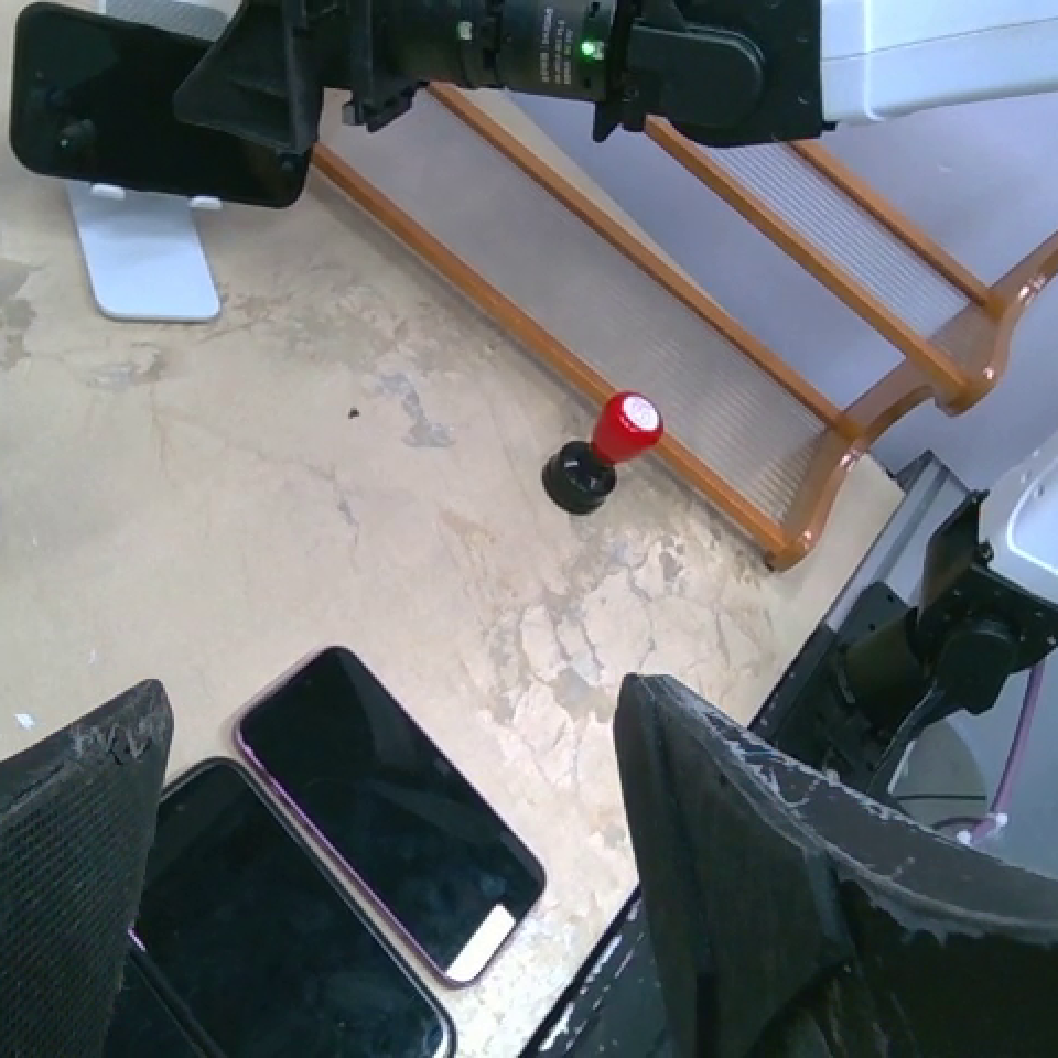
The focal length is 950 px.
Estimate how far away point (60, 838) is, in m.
0.103
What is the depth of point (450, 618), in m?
0.485
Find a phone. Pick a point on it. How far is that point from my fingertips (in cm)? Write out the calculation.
Where the fingertips would meet: pixel (411, 699), depth ≈ 14.8 cm
Phone: pixel (333, 743), depth ≈ 41.0 cm
Forward = object depth - fingertip depth = 41.0 - 14.8 = 26.2 cm
Right of the fingertips ≈ -4.8 cm
Down from the fingertips ≈ 6.4 cm
Distance = √(forward² + right² + down²) = √(26.2² + (-4.8)² + 6.4²) = 27.4 cm
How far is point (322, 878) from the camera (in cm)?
37.6
